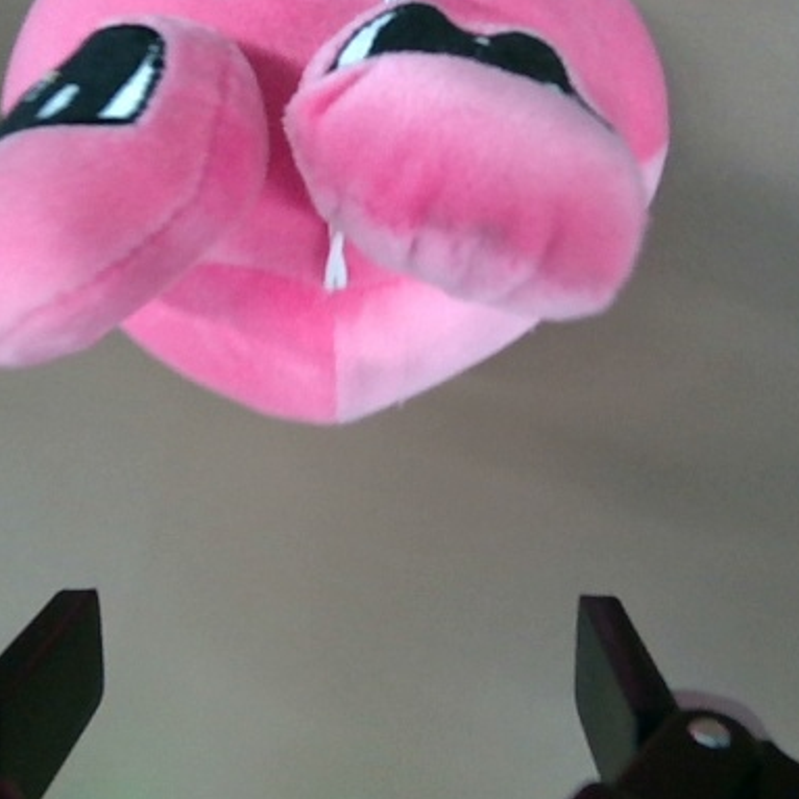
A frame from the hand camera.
Query: Give a pixel on the toy, and its distance along the optical axis in inches. Write "missing" for anything that's not in the picture.
Result: x=355, y=316, 6.4 in
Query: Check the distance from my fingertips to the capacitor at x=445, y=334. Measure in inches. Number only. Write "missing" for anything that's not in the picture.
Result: missing
